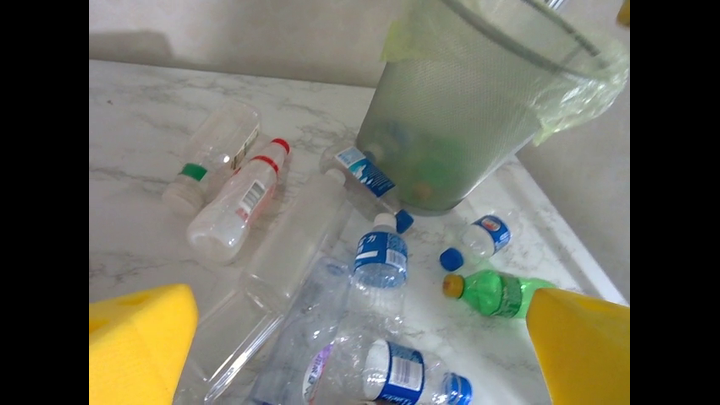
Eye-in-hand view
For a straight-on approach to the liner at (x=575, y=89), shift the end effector 21.2 centimeters to the right and 0.9 centimeters up.
